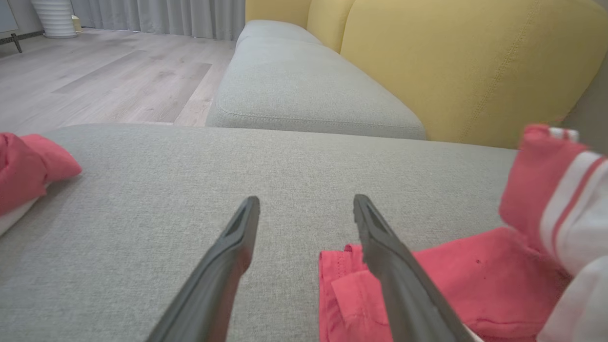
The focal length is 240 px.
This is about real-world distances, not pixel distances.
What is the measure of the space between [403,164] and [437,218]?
0.11m

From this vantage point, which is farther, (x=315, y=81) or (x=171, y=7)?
(x=171, y=7)

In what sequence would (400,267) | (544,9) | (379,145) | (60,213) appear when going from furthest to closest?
(544,9)
(379,145)
(60,213)
(400,267)

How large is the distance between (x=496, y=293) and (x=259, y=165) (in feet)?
0.81

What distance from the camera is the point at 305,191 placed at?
0.26 meters

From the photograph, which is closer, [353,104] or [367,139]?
[367,139]

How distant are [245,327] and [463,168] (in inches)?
14.06

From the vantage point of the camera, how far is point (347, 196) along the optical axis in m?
0.26

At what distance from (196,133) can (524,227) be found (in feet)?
1.27

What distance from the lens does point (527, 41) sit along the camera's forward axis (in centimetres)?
47.6

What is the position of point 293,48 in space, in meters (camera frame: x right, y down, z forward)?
(-0.046, -0.548, 1.081)

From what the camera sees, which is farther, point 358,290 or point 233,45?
point 233,45

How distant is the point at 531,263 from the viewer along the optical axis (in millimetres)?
163

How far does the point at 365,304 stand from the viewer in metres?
0.14

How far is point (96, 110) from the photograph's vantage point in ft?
3.83

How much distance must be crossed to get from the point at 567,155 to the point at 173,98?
5.337 ft

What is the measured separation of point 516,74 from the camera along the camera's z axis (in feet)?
1.66

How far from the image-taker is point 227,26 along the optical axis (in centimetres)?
318.7

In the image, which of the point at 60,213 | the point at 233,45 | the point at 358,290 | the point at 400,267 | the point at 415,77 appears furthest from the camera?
the point at 233,45

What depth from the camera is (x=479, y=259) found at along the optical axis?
165 mm

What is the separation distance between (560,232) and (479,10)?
65.2 centimetres

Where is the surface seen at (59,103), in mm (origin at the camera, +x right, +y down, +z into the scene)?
(-1243, -347, 1171)

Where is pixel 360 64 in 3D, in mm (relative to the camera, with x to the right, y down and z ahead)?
(273, -517, 1168)
